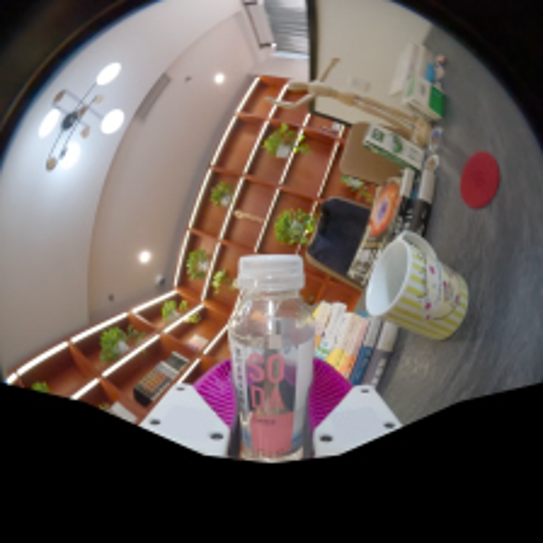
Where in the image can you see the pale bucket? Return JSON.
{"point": [423, 287]}
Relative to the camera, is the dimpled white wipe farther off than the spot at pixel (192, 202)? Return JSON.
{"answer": null}
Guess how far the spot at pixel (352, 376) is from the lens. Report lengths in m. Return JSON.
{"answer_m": 0.27}
